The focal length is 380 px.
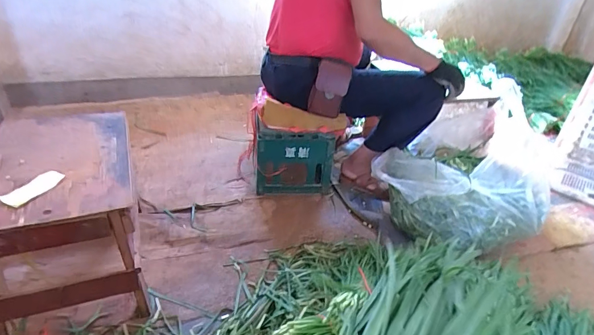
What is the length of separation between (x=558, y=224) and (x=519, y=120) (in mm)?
395

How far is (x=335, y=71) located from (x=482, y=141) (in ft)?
2.108

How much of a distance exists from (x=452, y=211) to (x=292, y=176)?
1.749 feet

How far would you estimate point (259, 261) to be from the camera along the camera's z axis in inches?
43.00

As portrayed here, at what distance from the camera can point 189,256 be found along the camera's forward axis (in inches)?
42.46

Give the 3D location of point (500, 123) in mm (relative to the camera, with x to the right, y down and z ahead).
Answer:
(766, -164, 1423)

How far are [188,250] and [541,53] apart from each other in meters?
2.311

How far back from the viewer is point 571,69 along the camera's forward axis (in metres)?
2.009

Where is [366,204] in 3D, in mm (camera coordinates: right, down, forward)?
(247, 130, 1341)

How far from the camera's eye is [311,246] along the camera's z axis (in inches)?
45.93

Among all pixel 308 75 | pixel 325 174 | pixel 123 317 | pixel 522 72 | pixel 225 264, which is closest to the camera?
pixel 123 317

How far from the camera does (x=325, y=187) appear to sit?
1372mm

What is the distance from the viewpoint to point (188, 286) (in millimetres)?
1005

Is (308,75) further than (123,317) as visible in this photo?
Yes

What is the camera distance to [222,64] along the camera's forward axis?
176.8 cm

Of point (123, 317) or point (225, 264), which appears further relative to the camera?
point (225, 264)

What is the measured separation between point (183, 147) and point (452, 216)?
1.006 m

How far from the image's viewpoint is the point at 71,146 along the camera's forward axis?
35.51 inches

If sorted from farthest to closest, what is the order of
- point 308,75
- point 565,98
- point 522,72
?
point 522,72
point 565,98
point 308,75

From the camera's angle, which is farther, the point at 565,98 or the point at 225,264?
the point at 565,98

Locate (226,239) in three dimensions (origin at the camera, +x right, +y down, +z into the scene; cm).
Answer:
(-21.6, 21.8, 115.2)

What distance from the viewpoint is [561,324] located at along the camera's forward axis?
0.794 meters

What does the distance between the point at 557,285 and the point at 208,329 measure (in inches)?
38.80
